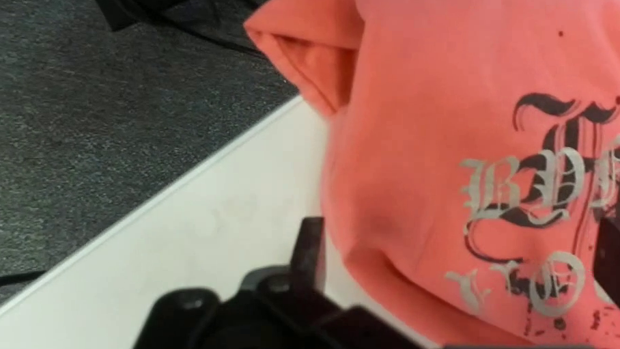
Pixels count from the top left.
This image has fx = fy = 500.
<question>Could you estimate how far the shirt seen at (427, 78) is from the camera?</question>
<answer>Approximately 18.3 cm</answer>
